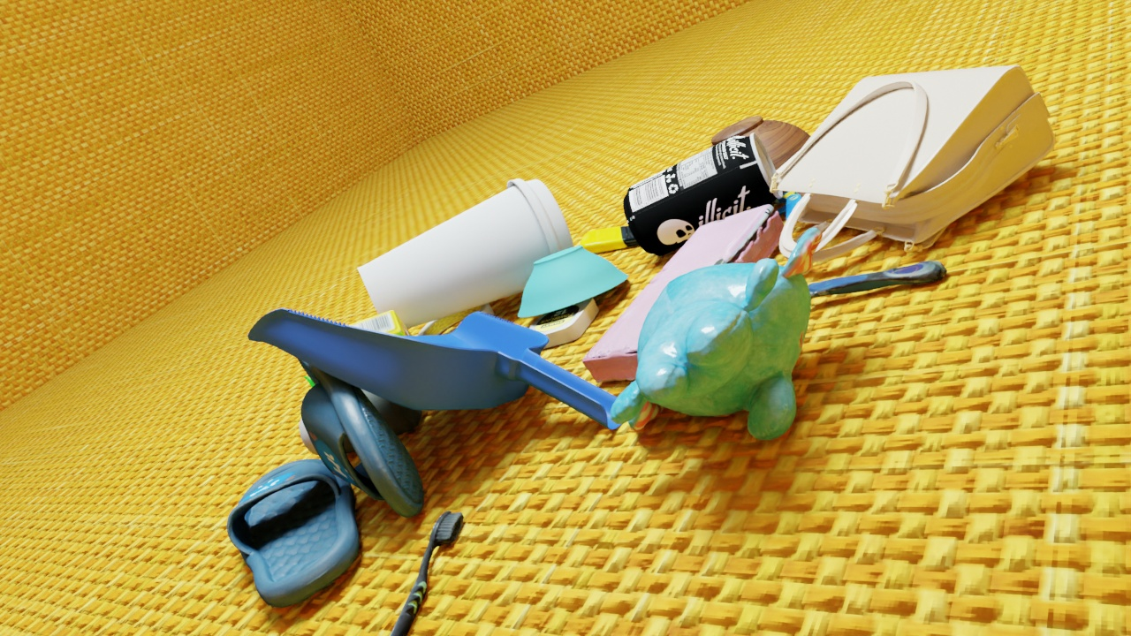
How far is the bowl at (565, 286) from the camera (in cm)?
83.6
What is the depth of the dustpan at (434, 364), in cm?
65.1
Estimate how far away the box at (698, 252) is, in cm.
70.3
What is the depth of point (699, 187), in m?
0.787
